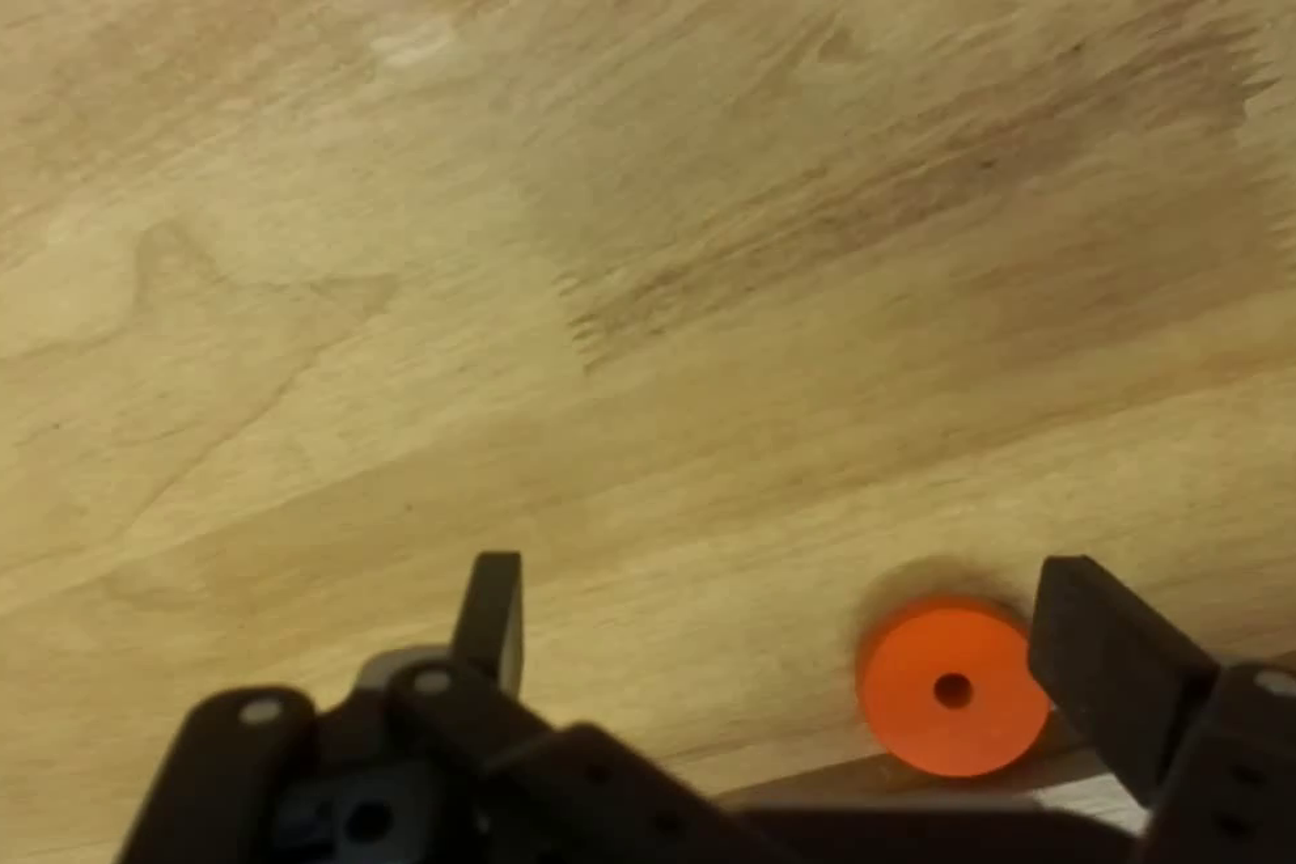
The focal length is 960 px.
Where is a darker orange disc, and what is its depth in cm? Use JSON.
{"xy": [956, 704], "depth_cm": 19.0}
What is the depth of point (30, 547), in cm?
24.8
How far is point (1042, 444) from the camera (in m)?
0.188
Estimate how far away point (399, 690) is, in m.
0.113
